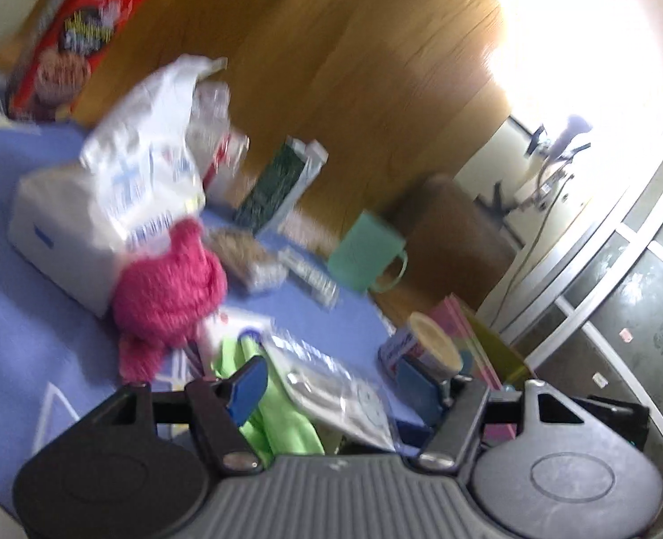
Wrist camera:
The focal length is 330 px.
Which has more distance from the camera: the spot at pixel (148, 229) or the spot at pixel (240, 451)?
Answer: the spot at pixel (148, 229)
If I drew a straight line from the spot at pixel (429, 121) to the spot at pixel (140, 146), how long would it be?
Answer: 45.0 cm
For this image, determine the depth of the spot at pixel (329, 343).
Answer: 30.6 cm
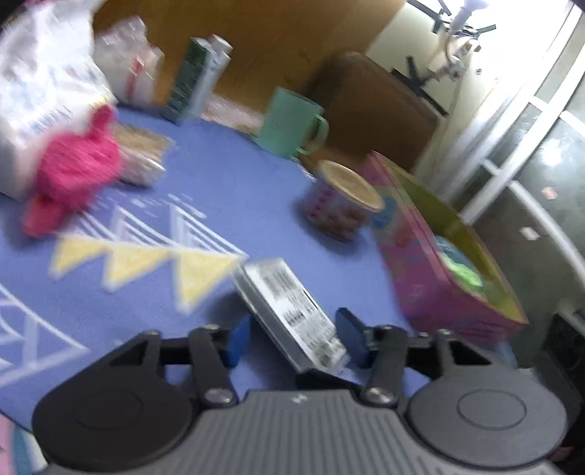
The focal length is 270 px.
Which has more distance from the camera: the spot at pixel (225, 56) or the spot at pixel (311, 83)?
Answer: the spot at pixel (311, 83)
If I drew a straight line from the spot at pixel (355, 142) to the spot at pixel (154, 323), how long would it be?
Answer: 52.0 cm
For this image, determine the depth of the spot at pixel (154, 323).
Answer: 12.7 cm
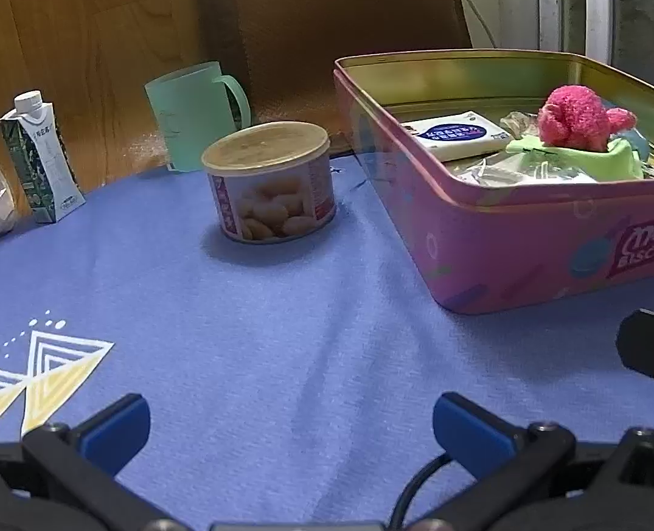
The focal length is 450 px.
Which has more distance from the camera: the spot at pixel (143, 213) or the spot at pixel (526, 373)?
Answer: the spot at pixel (143, 213)
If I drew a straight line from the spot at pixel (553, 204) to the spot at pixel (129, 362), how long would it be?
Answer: 21.6 cm
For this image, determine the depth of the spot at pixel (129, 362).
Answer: 20.9 cm
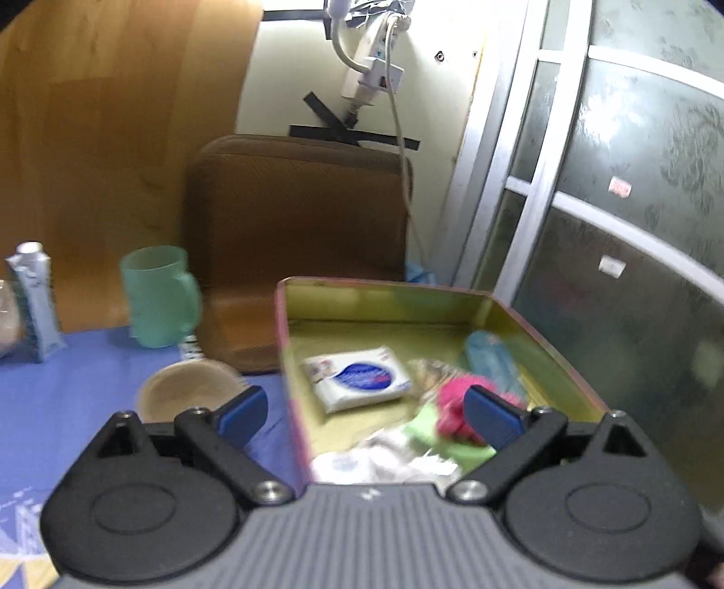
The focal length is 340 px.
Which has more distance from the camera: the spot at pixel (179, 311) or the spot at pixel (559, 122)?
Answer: the spot at pixel (559, 122)
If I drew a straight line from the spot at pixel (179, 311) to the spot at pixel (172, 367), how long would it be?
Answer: 12.7 cm
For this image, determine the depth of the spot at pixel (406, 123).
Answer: 49.9 cm
